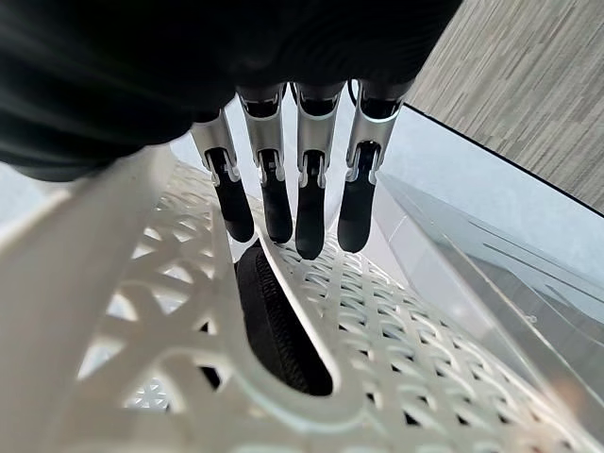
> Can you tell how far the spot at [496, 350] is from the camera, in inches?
5.1 inches
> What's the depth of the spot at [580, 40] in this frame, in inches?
28.1 inches
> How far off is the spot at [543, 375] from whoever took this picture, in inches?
4.6 inches
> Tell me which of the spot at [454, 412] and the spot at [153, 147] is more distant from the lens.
The spot at [153, 147]
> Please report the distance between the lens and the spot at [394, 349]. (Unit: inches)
3.5 inches
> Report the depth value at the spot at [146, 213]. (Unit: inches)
3.7 inches
